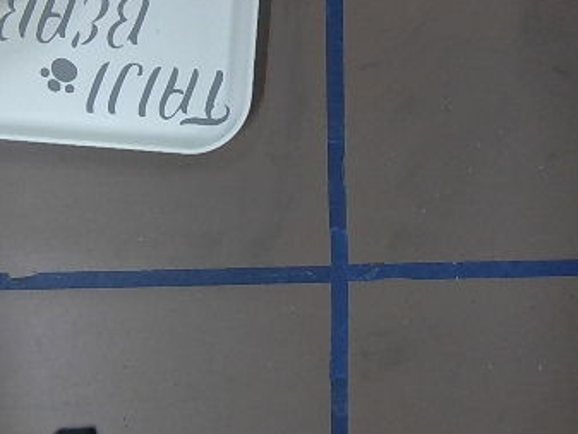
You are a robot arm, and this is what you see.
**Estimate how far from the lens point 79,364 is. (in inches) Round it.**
19 inches

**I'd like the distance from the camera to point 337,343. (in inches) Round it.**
19 inches

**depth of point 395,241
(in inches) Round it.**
18 inches

